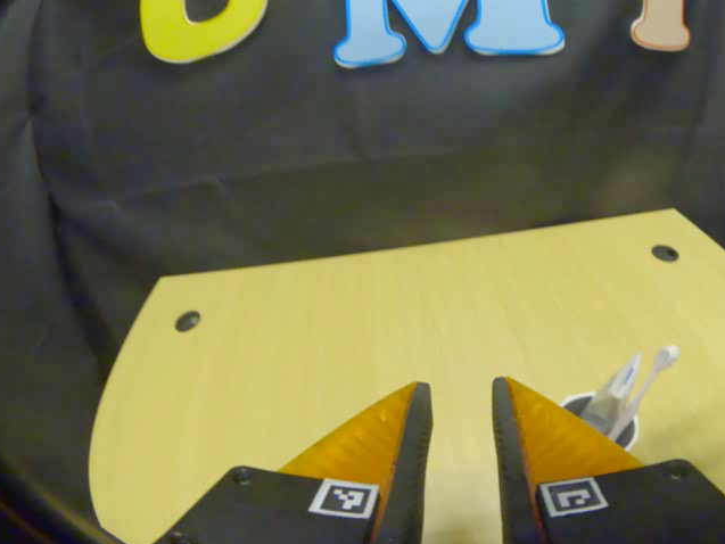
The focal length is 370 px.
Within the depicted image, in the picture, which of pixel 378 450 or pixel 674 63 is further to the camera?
pixel 674 63

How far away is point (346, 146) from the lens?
1.880 ft

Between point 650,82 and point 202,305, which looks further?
point 202,305

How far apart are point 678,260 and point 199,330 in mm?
963

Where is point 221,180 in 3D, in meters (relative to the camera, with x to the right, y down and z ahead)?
(-0.277, -0.182, 0.629)

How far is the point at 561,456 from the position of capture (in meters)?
0.078

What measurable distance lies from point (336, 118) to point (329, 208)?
0.620 ft

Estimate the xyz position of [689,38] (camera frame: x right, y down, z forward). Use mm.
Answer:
(541, -467, 297)

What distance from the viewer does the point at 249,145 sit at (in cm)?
58.0

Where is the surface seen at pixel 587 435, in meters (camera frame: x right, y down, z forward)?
(0.064, 0.061, 0.085)

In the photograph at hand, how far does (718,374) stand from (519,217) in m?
0.507

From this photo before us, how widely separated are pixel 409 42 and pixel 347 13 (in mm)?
111

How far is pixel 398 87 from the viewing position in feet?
1.627

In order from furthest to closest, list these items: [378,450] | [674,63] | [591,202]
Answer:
1. [591,202]
2. [674,63]
3. [378,450]

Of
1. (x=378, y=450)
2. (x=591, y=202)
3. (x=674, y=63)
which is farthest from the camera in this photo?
(x=591, y=202)

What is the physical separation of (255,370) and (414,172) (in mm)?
468

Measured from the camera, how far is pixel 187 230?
0.705m

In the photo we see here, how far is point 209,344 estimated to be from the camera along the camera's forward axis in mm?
623

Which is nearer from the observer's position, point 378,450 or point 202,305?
point 378,450

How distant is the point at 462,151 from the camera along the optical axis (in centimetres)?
56.7

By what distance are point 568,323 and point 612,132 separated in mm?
407

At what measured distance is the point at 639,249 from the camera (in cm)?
56.4

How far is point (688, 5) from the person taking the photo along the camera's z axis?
0.805ft
